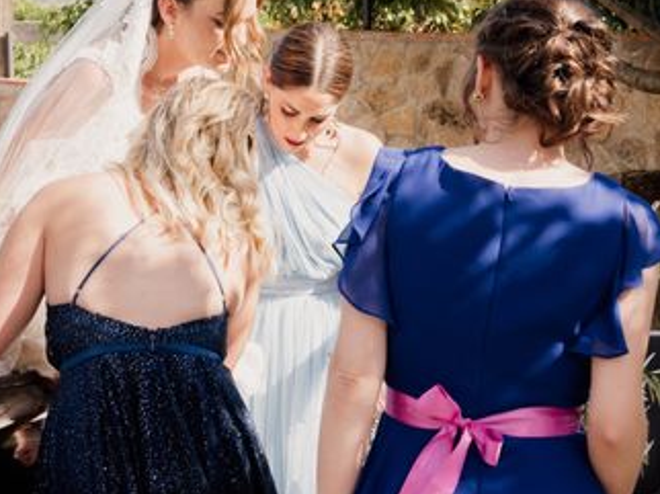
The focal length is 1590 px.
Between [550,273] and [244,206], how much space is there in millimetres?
1001

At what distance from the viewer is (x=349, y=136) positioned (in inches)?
193

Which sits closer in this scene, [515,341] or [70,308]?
[515,341]

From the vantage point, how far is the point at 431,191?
2.78m

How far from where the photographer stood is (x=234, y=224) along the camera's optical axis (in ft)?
11.5

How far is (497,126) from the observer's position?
2.83m

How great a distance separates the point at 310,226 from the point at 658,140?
26.4 ft

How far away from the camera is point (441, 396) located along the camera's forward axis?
9.20ft

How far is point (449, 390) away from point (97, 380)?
3.06 ft

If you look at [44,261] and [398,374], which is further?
[44,261]

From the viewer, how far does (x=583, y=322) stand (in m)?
2.76

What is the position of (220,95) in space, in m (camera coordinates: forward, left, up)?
(3.56, 0.24, 0.34)

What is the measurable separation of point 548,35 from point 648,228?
0.38 metres

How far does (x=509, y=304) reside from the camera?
274cm

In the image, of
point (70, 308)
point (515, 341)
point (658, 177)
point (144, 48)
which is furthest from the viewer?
point (658, 177)

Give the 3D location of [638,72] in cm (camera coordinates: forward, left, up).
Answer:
(1179, -231, 130)

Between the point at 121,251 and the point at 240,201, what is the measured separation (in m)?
0.30

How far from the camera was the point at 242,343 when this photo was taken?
12.3 ft

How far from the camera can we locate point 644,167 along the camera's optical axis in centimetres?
1224

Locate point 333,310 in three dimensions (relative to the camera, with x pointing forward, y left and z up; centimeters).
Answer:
(466, -1, -18)

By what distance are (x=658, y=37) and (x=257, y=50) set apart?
762 cm

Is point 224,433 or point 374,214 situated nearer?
point 374,214

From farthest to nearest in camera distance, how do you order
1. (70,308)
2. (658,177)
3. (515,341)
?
(658,177) → (70,308) → (515,341)
